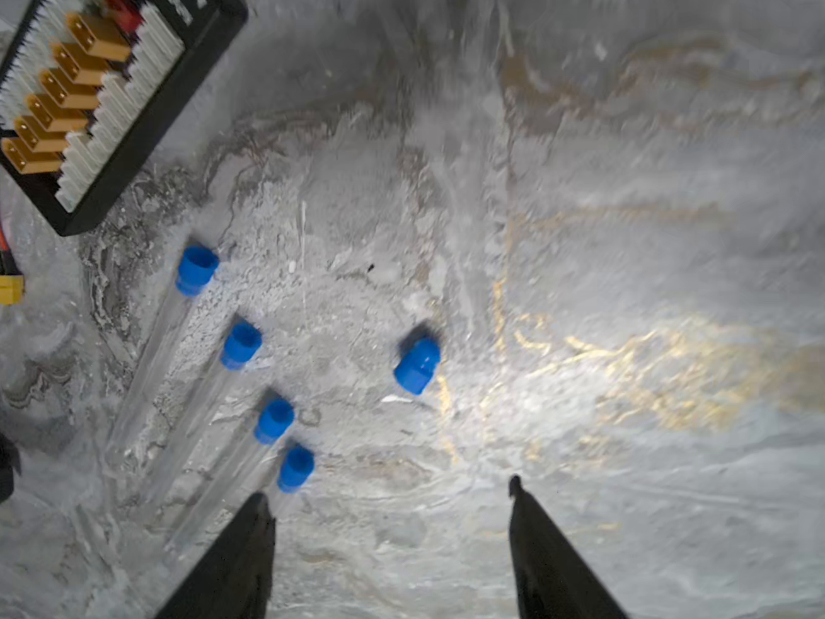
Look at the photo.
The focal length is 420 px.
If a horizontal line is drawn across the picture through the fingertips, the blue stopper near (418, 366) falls above it.
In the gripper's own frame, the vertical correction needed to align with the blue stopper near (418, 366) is 2.8 cm down.
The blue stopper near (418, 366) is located 9.3 cm from the end effector's fingertips.
